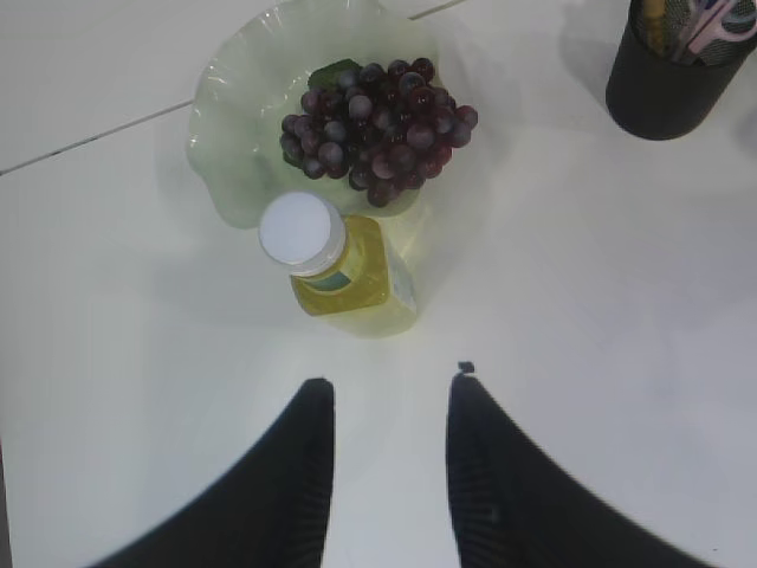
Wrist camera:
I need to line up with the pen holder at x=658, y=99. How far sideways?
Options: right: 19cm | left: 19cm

right: 19cm

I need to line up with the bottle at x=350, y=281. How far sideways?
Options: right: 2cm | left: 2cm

left: 2cm

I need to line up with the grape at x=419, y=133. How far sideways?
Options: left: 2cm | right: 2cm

right: 2cm

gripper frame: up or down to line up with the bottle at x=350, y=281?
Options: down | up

down

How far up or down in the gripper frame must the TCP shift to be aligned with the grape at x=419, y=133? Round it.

Up: 2cm.

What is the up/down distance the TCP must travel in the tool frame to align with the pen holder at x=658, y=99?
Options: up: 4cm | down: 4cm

up: 4cm

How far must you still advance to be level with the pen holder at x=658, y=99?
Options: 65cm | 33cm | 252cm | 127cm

33cm

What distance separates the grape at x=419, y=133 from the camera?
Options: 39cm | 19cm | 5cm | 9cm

39cm

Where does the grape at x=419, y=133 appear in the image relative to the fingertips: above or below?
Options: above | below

above

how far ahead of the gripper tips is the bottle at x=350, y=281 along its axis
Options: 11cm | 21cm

21cm

